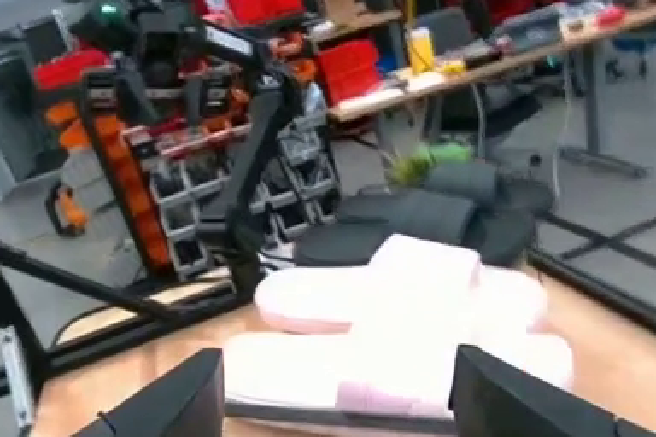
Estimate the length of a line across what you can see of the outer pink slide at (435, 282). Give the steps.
Actual span ~ 24.7 cm
Endpoints: (260, 284), (537, 281)
Span in the image = sqrt((537 - 260)**2 + (284 - 281)**2) = 277 px
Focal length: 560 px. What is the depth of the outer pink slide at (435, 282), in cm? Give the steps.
Distance = focal length * actual span / span in the image = 560 * 24.7 / 277 = 49.9 cm
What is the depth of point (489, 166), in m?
0.60
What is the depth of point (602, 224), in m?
2.57
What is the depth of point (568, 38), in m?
2.47
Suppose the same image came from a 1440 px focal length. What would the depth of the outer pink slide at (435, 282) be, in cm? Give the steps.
Distance = focal length * actual span / span in the image = 1440 * 24.7 / 277 = 128.4 cm
